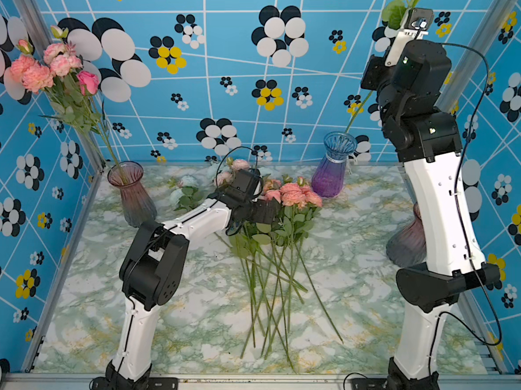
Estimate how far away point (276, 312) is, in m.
0.88
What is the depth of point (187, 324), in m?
0.86
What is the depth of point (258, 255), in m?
0.97
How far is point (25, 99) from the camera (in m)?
0.84
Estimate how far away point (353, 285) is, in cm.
92.8
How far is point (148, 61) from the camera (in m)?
0.96
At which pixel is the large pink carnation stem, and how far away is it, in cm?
(31, 75), 74.5 cm
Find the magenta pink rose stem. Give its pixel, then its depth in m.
(88, 81), 0.798 m
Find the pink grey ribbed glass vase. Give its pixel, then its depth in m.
(140, 211), 0.992 m
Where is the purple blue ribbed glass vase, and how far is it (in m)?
(330, 170), 1.035 m
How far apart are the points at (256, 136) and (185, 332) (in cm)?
69.6
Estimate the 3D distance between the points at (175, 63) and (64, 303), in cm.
75.8
